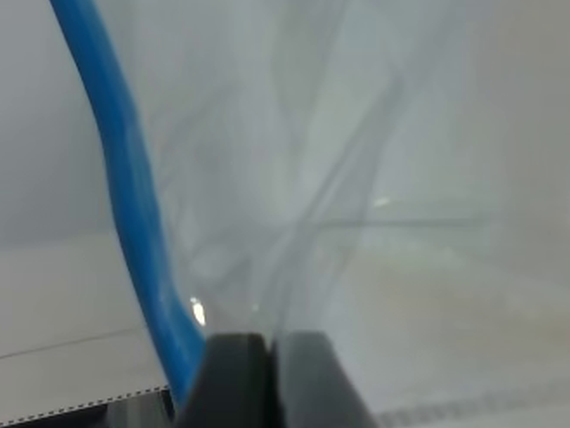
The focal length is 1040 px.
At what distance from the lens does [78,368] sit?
115.9 cm

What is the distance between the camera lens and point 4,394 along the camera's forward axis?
3.780 ft

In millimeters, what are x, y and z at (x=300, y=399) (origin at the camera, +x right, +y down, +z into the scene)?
(1, 17, 100)

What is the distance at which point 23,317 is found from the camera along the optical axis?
1.10m

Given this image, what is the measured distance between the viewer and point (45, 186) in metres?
0.90

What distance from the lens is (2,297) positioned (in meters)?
1.08

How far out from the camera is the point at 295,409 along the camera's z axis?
99mm

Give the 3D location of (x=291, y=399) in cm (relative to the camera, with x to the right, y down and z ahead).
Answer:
(0.1, 1.7, 10.0)

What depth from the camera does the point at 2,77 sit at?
0.82m

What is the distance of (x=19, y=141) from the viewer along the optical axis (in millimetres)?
859

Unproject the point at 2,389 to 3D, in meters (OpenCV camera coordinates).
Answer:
(-0.309, 0.191, 1.148)

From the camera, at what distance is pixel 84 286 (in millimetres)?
1100
